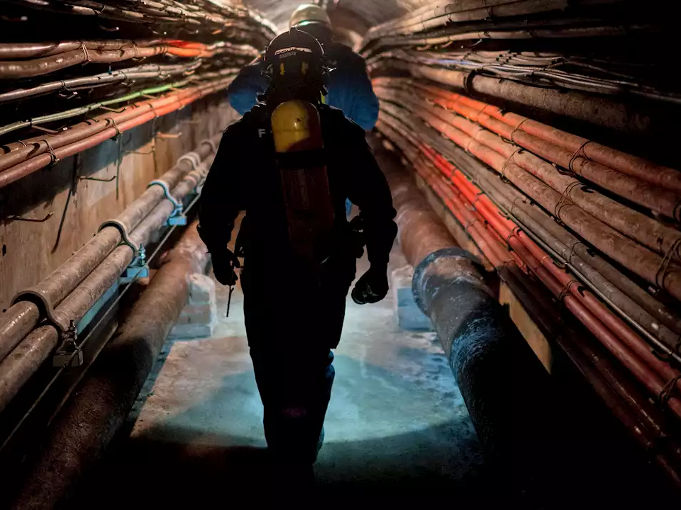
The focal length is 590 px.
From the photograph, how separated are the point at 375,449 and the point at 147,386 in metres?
1.93

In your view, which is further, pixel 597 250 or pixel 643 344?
pixel 597 250

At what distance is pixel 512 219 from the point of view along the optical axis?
4869mm

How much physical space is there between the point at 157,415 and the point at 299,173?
232 centimetres

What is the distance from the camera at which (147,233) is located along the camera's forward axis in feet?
18.1

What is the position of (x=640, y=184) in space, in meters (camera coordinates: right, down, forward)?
(1.50, -0.36, 3.11)

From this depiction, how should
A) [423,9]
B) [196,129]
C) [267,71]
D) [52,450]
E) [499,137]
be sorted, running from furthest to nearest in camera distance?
[196,129] > [423,9] > [499,137] > [267,71] > [52,450]

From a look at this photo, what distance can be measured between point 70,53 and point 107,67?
4.16 ft

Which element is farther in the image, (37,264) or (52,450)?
(37,264)

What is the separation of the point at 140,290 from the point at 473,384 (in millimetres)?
3824

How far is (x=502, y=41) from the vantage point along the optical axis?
5863mm

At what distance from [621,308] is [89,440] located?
2861mm

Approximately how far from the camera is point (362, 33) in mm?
18271

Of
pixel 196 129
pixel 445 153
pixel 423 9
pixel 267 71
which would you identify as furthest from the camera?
pixel 196 129

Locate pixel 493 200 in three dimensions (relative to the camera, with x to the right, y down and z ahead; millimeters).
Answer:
(1330, -481, 5313)

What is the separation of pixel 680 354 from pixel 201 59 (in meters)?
7.76

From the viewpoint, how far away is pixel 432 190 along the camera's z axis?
8.65m

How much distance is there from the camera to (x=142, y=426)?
409 cm

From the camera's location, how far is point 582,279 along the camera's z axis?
3.80 m

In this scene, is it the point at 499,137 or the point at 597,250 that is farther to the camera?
the point at 499,137

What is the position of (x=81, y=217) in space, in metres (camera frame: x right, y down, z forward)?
(-2.40, -0.34, 5.33)

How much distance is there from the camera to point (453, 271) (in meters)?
5.10

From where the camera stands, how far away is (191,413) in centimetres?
430
